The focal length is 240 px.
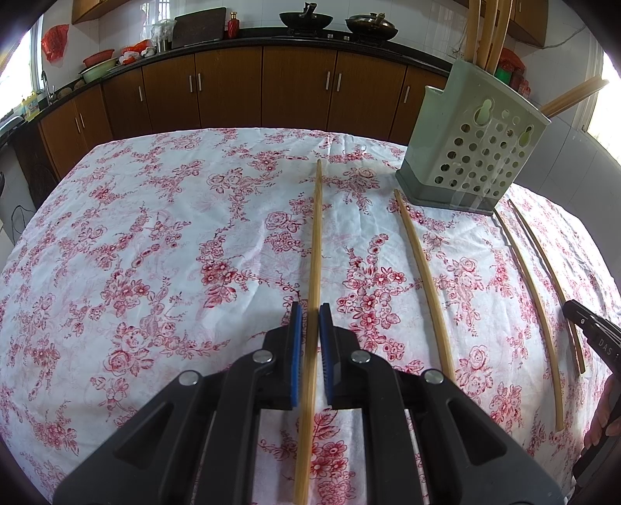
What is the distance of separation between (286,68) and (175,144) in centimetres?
105.2

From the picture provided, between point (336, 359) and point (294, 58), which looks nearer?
point (336, 359)

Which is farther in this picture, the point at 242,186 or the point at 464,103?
the point at 242,186

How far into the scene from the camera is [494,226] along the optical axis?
207mm

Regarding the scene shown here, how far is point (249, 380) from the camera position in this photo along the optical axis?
2.51 inches

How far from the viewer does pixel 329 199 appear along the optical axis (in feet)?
0.636

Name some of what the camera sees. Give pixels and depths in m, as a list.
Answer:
- creased floral cotton cloth [155, 241]: 0.148 m
- smooth pale-green plastic holder [472, 155]: 0.160 m

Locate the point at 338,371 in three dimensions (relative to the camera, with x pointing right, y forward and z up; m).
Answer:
(0.010, 0.071, -0.038)

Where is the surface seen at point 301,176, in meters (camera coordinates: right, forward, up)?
(-0.007, 0.211, 0.070)

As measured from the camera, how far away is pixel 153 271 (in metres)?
0.132

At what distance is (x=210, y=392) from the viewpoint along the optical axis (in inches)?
2.47

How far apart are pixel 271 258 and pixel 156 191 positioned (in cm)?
13.7

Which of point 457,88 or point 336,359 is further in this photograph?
point 457,88

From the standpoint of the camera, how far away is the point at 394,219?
187mm

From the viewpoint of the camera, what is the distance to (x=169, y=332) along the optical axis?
0.364 feet

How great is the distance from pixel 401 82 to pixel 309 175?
121.7 centimetres

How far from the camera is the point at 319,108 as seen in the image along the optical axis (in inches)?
43.99

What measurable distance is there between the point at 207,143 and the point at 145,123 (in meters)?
1.430
